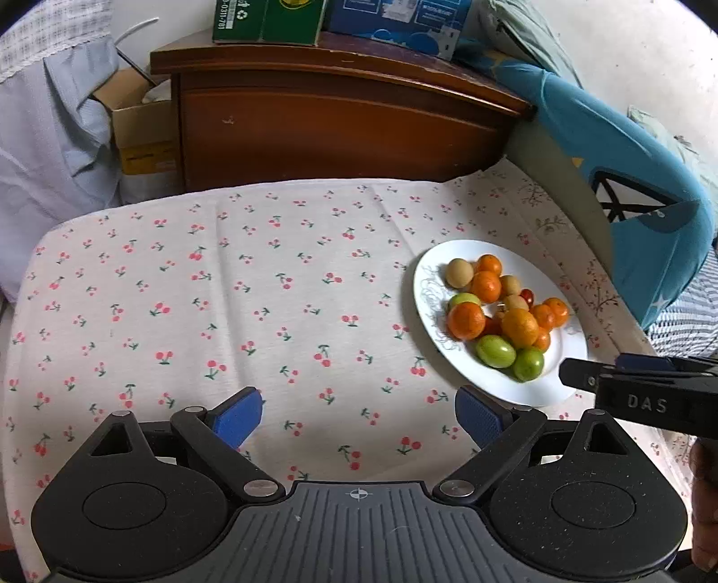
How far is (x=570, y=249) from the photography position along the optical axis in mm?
336

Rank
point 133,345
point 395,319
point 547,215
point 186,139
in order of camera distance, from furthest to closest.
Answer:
point 547,215
point 186,139
point 395,319
point 133,345

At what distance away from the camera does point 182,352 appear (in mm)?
222

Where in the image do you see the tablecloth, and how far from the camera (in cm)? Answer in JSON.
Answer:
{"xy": [224, 292], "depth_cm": 26.3}

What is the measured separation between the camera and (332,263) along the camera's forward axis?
30.9 centimetres

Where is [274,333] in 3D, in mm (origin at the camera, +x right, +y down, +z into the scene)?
(-66, 18, 251)

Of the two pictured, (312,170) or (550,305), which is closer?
(550,305)

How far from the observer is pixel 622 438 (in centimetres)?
6.5

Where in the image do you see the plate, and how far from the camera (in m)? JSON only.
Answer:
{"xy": [493, 381], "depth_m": 0.253}

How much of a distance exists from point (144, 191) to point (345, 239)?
0.415 metres

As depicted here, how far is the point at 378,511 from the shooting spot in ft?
0.179

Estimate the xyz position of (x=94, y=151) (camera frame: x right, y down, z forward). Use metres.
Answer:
(-0.431, -0.256, 0.368)

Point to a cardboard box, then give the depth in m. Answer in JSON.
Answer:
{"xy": [138, 130], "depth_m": 0.387}

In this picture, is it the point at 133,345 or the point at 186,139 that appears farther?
the point at 186,139

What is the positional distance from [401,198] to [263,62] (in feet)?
0.770

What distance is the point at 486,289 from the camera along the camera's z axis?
301 mm

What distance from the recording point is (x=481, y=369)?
26.0cm

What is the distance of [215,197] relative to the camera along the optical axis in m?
0.327

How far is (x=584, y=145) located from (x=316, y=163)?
340 millimetres

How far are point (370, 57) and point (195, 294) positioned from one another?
0.301m
